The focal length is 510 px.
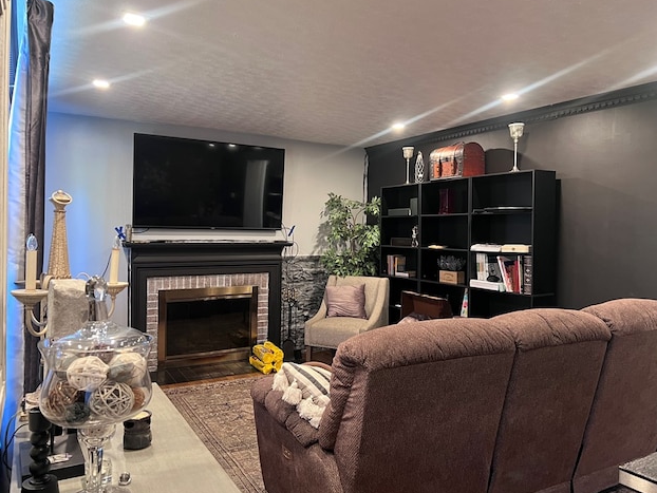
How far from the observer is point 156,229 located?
199 inches

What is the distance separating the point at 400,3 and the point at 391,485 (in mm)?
2039

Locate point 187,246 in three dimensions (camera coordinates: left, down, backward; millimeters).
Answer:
(1391, 0, -5036)

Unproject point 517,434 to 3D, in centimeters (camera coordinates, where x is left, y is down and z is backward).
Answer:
(-78, 78, -213)

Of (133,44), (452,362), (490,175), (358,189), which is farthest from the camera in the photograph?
(358,189)

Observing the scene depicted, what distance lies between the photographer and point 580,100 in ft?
12.9

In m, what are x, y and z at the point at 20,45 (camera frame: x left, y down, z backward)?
(1.42, -0.92, -2.35)

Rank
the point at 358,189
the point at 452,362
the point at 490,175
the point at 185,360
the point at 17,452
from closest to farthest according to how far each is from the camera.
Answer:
the point at 17,452, the point at 452,362, the point at 490,175, the point at 185,360, the point at 358,189

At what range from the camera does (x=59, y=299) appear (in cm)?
144

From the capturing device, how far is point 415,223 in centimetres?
561

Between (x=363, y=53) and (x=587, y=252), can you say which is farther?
(x=587, y=252)

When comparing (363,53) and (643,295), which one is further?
(643,295)

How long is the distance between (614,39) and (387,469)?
247 centimetres

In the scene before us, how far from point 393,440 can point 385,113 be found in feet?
10.5

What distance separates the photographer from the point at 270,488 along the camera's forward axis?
8.25 ft

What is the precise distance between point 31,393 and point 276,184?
157 inches

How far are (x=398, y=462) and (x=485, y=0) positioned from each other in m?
1.99

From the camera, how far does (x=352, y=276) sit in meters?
5.70

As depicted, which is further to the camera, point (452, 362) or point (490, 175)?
point (490, 175)

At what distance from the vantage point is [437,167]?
494 centimetres

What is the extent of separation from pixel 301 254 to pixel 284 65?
2.96 metres

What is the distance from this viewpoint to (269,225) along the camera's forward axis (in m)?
5.62

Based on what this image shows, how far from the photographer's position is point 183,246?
5.02 meters
